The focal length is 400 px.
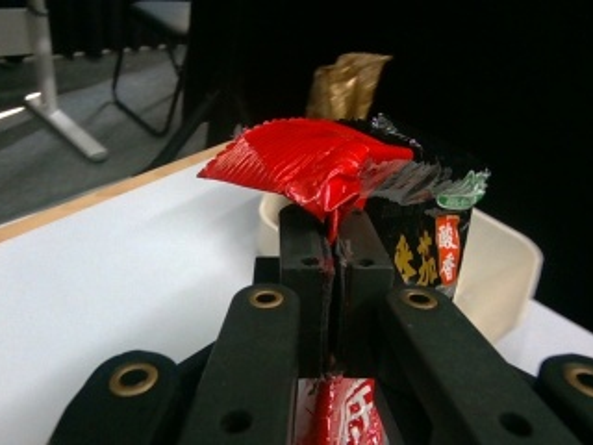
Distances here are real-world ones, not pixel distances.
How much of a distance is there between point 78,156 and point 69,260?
4.356 feet

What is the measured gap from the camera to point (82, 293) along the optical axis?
1.033 feet

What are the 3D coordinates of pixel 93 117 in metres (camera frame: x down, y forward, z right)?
(-0.452, 1.700, -0.877)

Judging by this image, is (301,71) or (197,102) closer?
(301,71)

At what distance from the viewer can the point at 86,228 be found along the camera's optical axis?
0.367 metres

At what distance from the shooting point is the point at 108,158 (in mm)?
1511

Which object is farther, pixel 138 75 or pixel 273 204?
pixel 138 75

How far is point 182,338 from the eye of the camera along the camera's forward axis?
1.017 ft

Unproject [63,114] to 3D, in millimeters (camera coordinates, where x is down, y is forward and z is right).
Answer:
(-438, 1584, -940)

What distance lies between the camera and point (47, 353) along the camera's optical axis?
0.894ft

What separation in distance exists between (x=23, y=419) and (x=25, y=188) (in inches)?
50.56

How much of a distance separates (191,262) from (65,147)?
1.406m

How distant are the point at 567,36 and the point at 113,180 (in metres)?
1.372

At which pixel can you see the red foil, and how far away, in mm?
(306, 167), 98 mm

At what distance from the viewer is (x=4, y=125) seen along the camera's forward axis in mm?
1492

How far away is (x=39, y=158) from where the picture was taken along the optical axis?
4.617 ft

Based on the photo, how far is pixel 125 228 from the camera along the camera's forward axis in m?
0.380

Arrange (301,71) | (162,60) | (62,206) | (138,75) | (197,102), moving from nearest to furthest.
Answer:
1. (62,206)
2. (301,71)
3. (197,102)
4. (138,75)
5. (162,60)
